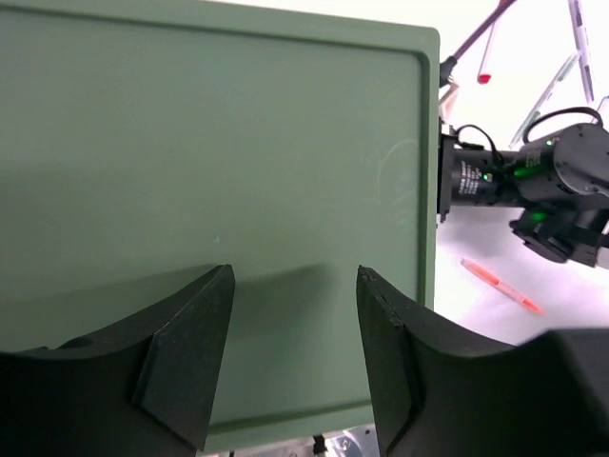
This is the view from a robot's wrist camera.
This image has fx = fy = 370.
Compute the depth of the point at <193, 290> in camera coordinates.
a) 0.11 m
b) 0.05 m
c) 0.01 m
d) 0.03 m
a
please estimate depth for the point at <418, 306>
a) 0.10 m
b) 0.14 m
a
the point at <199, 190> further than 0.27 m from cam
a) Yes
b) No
b
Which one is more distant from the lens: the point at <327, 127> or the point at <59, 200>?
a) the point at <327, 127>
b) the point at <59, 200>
a
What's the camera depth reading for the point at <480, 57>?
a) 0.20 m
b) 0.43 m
b
